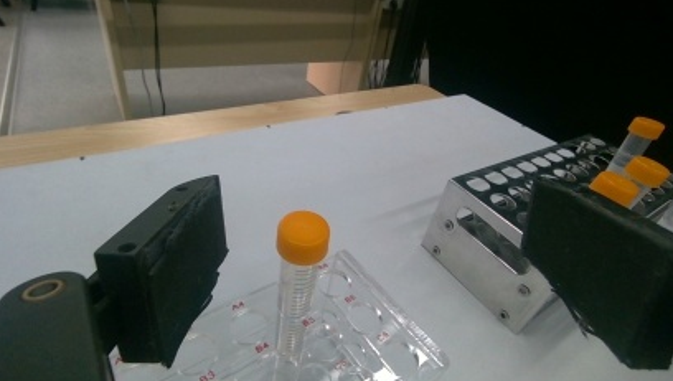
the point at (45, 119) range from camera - 160.5 cm.
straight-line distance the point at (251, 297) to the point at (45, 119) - 196.7 cm.
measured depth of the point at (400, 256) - 30.4 cm.
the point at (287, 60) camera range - 163.8 cm.
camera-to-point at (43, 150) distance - 37.0 cm.
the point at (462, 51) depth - 137.3 cm.
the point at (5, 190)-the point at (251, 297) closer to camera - The point at (251, 297).
